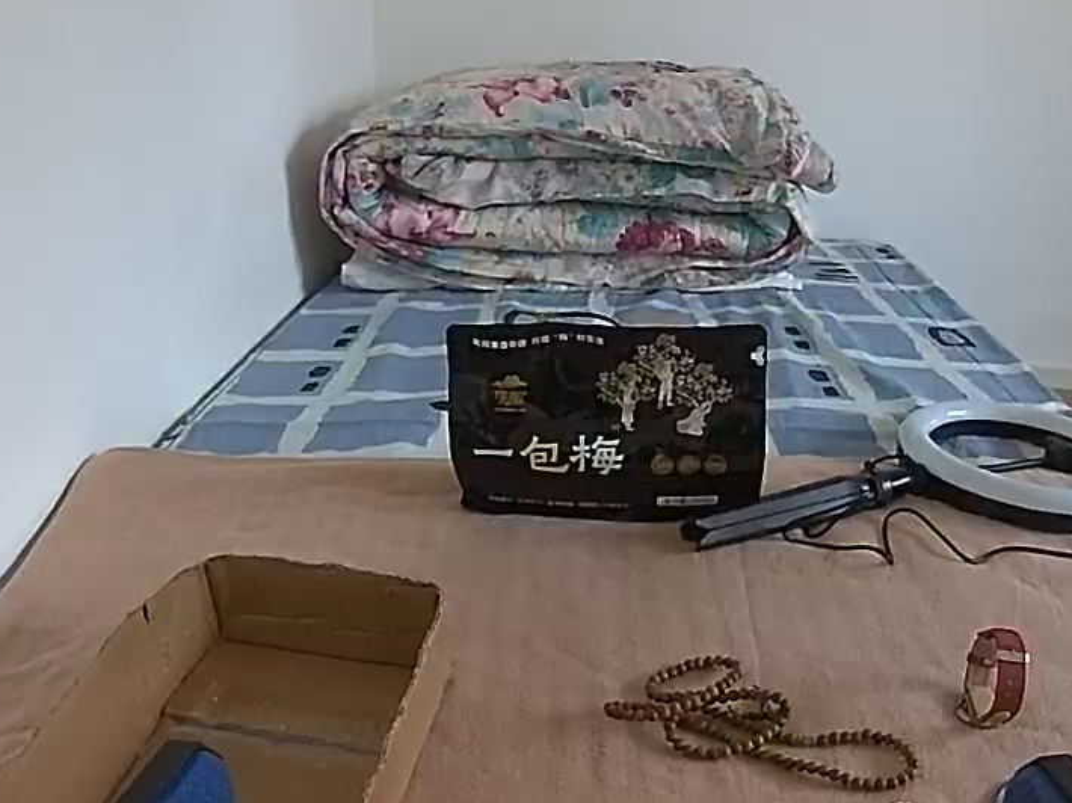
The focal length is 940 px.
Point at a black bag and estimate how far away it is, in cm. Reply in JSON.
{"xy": [609, 438], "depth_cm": 68.9}
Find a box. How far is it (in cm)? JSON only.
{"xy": [243, 747], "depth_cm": 46.8}
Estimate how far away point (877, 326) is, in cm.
125.0
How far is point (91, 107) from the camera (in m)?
0.698
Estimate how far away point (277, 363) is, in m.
1.079
